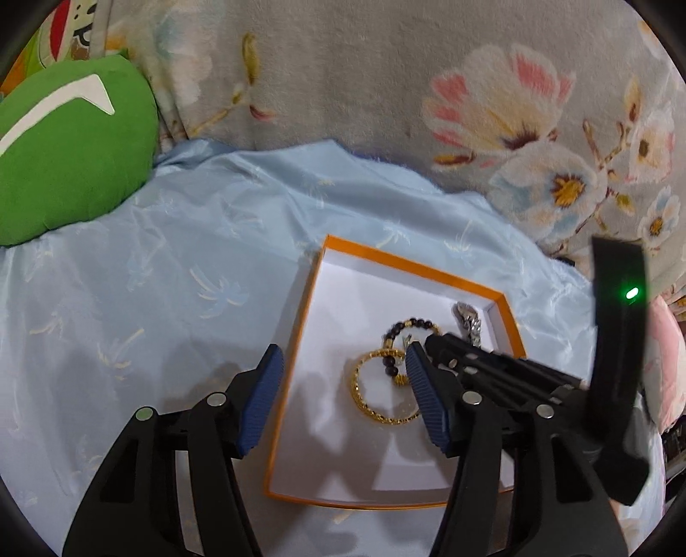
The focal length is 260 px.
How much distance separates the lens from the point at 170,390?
0.126 m

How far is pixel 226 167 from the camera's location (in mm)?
294

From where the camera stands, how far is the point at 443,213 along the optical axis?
278 millimetres

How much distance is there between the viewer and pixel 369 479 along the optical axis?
0.127 meters

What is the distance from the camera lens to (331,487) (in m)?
0.119

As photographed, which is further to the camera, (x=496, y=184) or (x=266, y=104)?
(x=496, y=184)

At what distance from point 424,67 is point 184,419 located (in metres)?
0.349

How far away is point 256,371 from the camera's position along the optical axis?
0.092 meters

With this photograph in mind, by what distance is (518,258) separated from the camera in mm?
284

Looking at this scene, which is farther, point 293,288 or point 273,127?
point 273,127

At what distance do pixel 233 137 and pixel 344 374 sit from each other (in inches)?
13.02

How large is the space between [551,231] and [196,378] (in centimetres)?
52.3

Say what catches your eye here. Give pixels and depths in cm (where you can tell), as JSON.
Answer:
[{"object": "green cushion", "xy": [64, 150]}, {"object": "blue cloth", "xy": [171, 265], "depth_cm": 18.2}, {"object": "grey floral blanket", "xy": [386, 77], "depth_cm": 23.4}, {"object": "gold chain bangle", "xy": [364, 396]}, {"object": "orange-rimmed box", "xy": [401, 261], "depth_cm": 24.3}, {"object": "silver watch", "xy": [469, 319], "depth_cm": 24.0}]

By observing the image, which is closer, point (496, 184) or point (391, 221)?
point (391, 221)

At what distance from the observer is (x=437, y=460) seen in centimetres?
14.4

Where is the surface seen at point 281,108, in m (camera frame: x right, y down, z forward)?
(-0.076, -0.211, 0.272)

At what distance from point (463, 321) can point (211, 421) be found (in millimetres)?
244

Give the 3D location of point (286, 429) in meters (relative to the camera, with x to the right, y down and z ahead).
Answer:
(-0.034, 0.091, 0.137)
